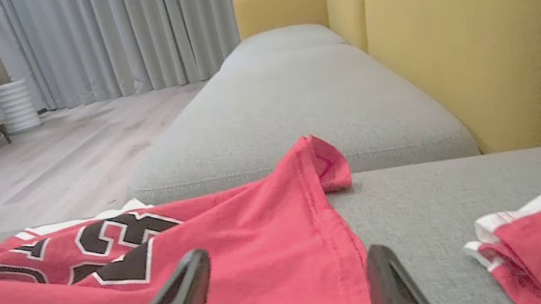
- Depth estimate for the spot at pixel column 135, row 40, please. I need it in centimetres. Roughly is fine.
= 362
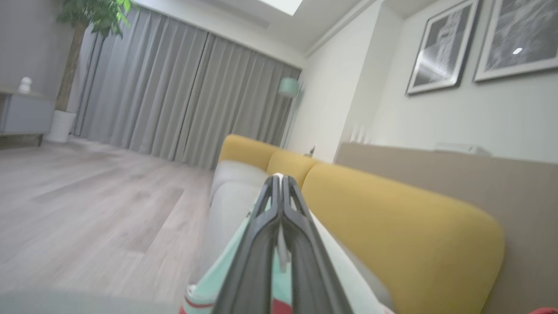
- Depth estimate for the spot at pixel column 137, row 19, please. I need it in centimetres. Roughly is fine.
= 305
